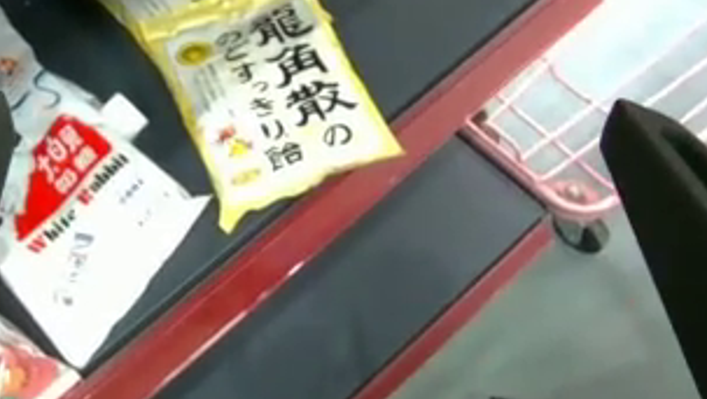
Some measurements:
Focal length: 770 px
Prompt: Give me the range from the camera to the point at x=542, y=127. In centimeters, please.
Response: ~112cm

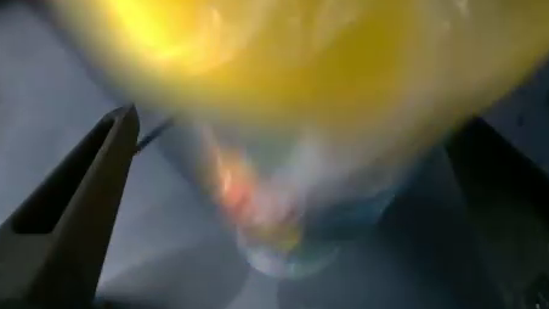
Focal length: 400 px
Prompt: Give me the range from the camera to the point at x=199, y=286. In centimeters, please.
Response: ~23cm

